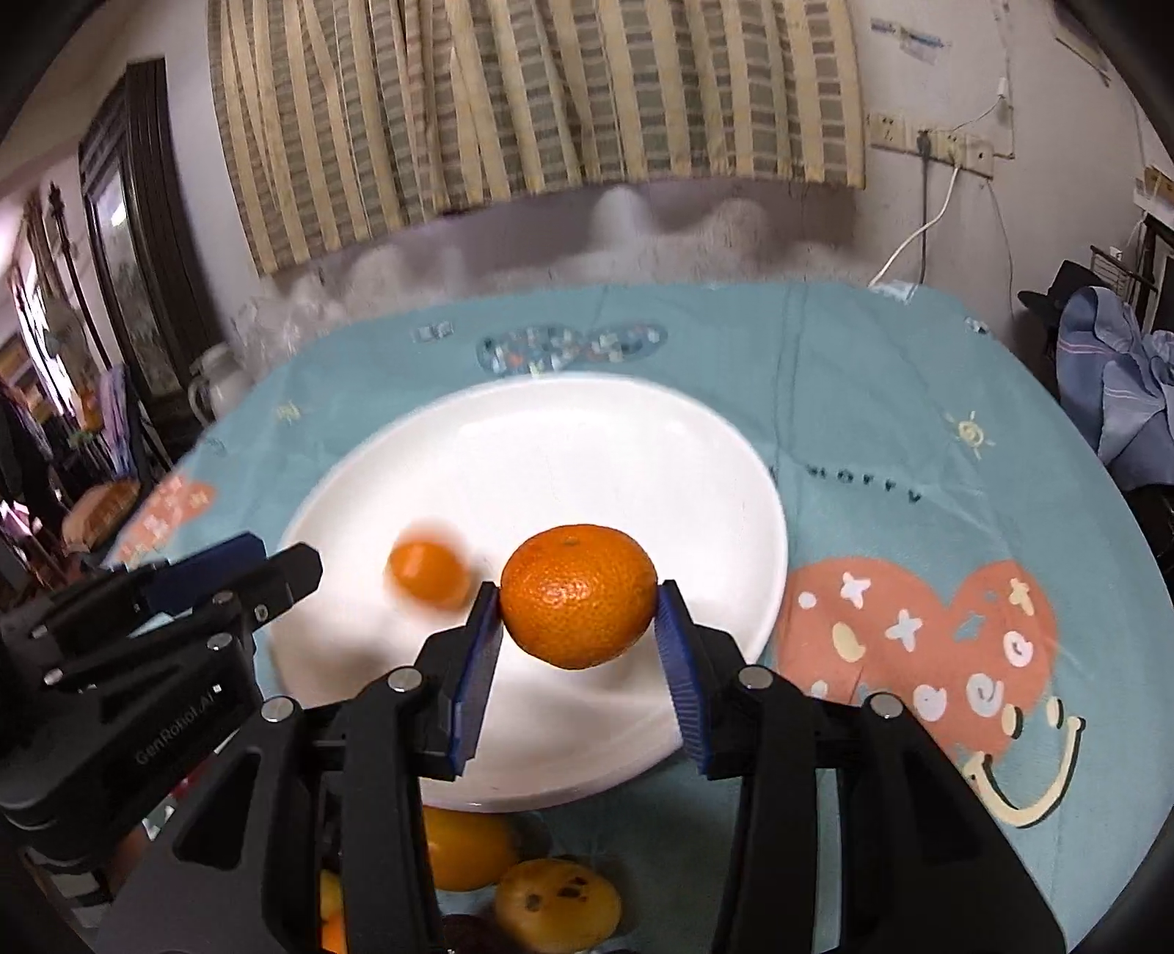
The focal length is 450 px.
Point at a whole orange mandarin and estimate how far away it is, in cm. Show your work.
Pixel: (580, 595)
Endpoints: (500, 597), (656, 597)
Size in the image = 656 - 500 = 156 px
Physical size: about 4.0 cm
Distance = focal length * physical size / size in the image = 450 * 4.0 / 156 = 11.5 cm
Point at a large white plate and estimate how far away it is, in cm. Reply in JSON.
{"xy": [588, 441], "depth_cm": 27.0}
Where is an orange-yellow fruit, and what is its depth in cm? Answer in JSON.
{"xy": [467, 845], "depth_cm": 10.2}
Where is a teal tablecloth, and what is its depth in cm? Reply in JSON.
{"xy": [881, 382], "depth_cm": 27.3}
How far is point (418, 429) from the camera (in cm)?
28.4
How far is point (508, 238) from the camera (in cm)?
88.6
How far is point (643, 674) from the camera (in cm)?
16.2
